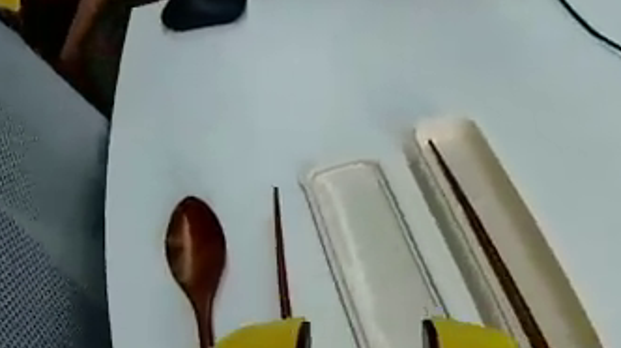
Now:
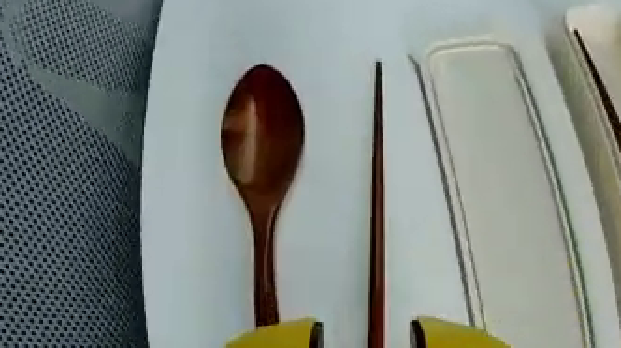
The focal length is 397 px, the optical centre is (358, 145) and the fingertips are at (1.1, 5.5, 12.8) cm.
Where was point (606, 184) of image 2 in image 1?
[466, 257]
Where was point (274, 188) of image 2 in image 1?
[208, 284]
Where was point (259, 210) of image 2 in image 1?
[198, 300]
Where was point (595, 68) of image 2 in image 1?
[447, 165]
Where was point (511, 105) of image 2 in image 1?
[379, 208]
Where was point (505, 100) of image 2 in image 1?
[374, 204]
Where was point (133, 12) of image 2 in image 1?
[81, 152]
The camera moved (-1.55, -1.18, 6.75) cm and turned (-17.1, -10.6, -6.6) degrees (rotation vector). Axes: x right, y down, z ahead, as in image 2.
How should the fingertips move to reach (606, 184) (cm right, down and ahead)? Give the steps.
In image 1: (466, 257)
Lens distortion: too large to triangulate
Estimated depth ≈ 16.9 cm
Right of the camera ≈ 12.4 cm
Down from the camera ≈ 1.9 cm
Offset = (right, down, depth) − fingertips = (12.4, 1.9, 16.9) − (1.1, 5.5, 12.8) = (11.3, -3.6, 4.1) cm
Between the fingers? no
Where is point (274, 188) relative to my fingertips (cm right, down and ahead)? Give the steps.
In image 1: (208, 284)
Lens distortion: too large to triangulate
Estimated depth ≈ 17.0 cm
Right of the camera = (x − centre x) × depth / focal length = (274 − 358) × 17.0 / 397 = -3.6 cm
Down from the camera = (y − centre y) × depth / focal length = (188 − 145) × 17.0 / 397 = 1.8 cm
Offset = (right, down, depth) − fingertips = (-3.6, 1.8, 17.0) − (1.1, 5.5, 12.8) = (-4.7, -3.7, 4.2) cm
Between the fingers? no
